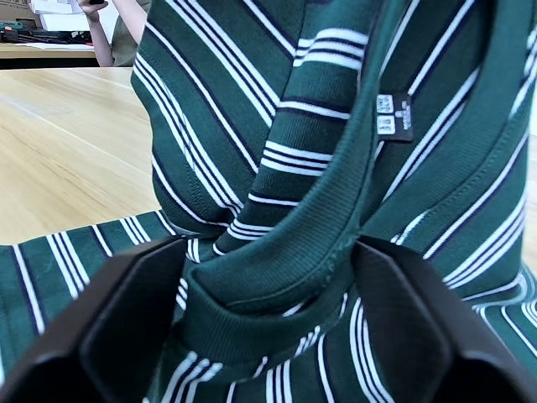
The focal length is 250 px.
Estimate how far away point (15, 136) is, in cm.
25.9
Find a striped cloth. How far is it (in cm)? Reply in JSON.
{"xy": [258, 90], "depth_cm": 10.6}
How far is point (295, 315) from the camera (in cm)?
9.2
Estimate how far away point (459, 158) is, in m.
0.10
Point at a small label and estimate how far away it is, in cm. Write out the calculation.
Pixel: (394, 109)
Endpoints: (395, 93), (395, 140)
Size in pixels = 140 − 93 = 47 px
Physical size ≈ 1.7 cm
Distance from the camera = focal length × physical size ÷ size in pixels = 250 × 1.7 ÷ 47 = 9.0 cm
